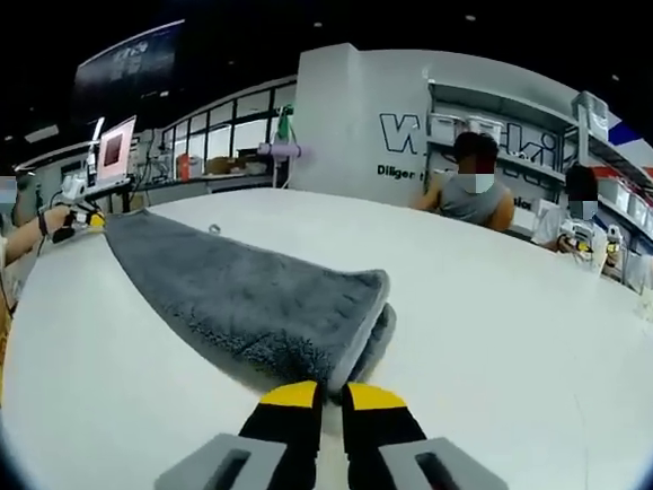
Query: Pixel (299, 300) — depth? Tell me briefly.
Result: In this image, the depth of pixel (299, 300) is roughly 0.21 metres.
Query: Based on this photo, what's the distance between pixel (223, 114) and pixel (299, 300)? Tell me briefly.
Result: The estimated distance from pixel (299, 300) to pixel (223, 114) is 5.21 metres.
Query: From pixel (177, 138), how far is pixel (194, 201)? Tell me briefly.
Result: The direct distance between pixel (177, 138) and pixel (194, 201) works out to 5.80 metres.
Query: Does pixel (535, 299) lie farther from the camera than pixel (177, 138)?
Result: No.
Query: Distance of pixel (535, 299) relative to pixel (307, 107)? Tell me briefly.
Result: Going straight from pixel (307, 107) to pixel (535, 299) covers 3.11 metres.
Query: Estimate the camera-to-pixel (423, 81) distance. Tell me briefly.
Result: The distance from the camera to pixel (423, 81) is 2.02 metres.
